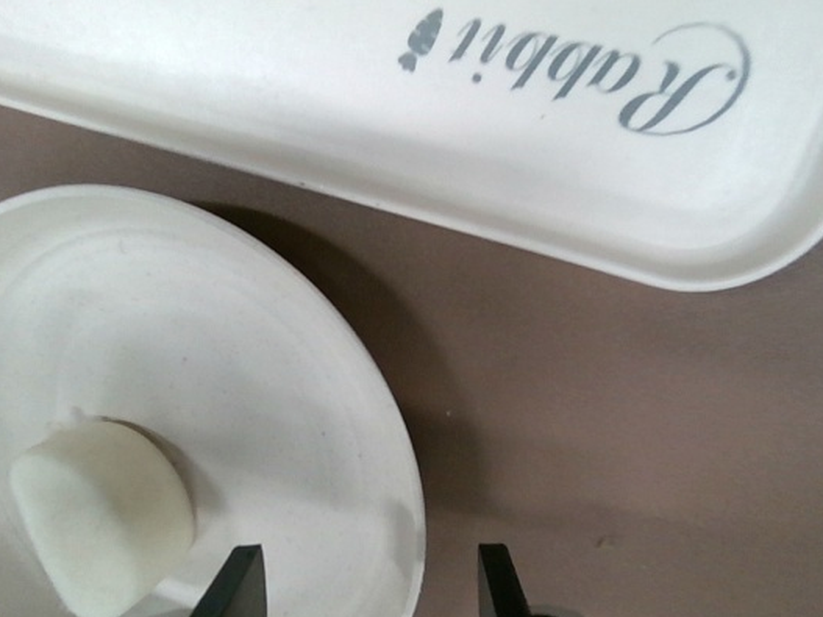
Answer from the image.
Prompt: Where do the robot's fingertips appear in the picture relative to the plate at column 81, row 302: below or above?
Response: Below.

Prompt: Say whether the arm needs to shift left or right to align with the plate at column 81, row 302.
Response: left

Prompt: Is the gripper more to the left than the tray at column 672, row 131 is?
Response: Yes.

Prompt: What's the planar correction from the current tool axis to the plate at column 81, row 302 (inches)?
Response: left: 4.0 / up: 2.8

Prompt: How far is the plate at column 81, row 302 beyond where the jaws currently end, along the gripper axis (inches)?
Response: 2.1

